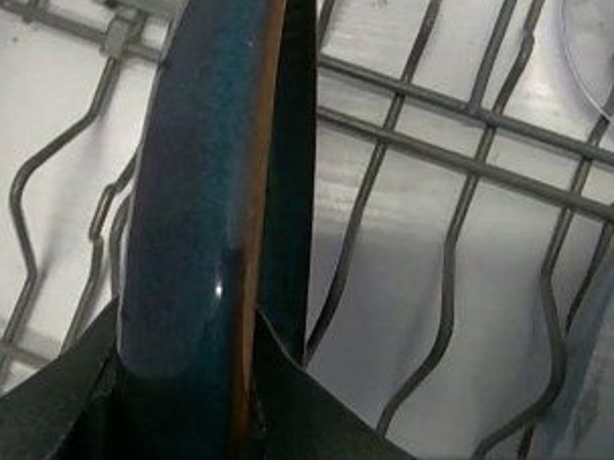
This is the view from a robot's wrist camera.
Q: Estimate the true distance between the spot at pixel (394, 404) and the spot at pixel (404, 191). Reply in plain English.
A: About 6.3 cm.
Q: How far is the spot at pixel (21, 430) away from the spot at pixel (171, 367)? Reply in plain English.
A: Somewhere around 1.8 cm.
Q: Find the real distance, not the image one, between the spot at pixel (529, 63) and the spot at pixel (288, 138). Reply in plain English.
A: Close to 8.5 cm.
